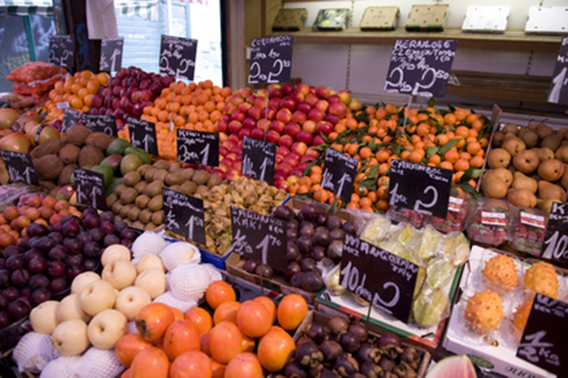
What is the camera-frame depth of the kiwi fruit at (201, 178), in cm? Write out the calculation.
Opposite edges: (192, 177), (209, 177)
Actual size across the view ~ 11.8 cm
Size in the image = 209 - 192 = 17 px
Focal length ~ 360 px
Depth = focal length * actual size / size in the image = 360 * 11.8 / 17 = 249.9 cm
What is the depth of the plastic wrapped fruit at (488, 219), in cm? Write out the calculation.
Opposite edges: (487, 198), (487, 245)
Actual size across the view ~ 25.7 cm
Size in the image = 245 - 198 = 47 px
Depth = focal length * actual size / size in the image = 360 * 25.7 / 47 = 196.9 cm
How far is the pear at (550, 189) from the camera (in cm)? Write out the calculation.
Opposite edges: (538, 192), (565, 192)
Actual size across the view ~ 16.6 cm
Size in the image = 565 - 538 = 27 px
Depth = focal length * actual size / size in the image = 360 * 16.6 / 27 = 221.3 cm
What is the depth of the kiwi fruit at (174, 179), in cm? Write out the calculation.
Opposite edges: (164, 182), (185, 178)
Actual size across the view ~ 14.0 cm
Size in the image = sqrt((185 - 164)**2 + (182 - 178)**2) = 21 px
Depth = focal length * actual size / size in the image = 360 * 14.0 / 21 = 240.0 cm
